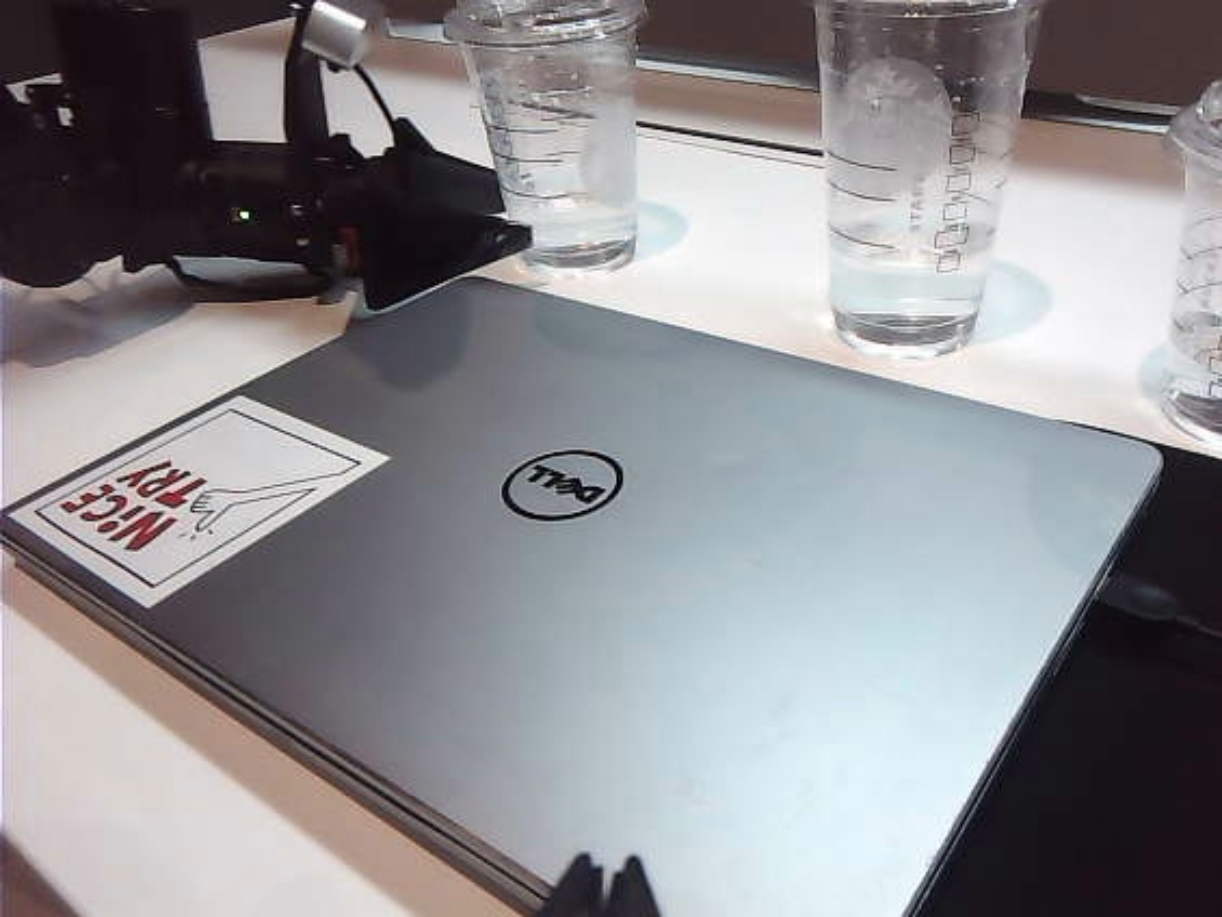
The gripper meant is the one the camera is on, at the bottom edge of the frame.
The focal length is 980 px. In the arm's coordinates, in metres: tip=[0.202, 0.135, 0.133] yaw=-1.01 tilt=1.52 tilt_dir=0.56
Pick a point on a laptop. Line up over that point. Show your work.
Laptop: pixel (649, 626)
Spot straight below the gripper: below the picture
Gap right in the picture ≈ -0.010 m
Gap up in the picture ≈ 0.143 m
Picture right, in the arm's axes = (cos(yaw), sin(yaw)) = (cos(-1.01), sin(-1.01)) = (0.532, -0.847)
Picture up, in the arm's axes = (-sin(yaw), cos(yaw)) = (0.847, 0.532)
Move = gap right × picture right + gap up × picture up = -0.010 × (0.532, -0.847) + 0.143 × (0.847, 0.532) = (0.116, 0.085) m
New position = tip + move = (0.202, 0.135) + (0.116, 0.085) = (0.318, 0.220) m
Length of the move = √(0.116² + 0.085²) = 0.144 m
Lined up before moving (within 0.02 m)? 0.144 ≥ 0.02, so no
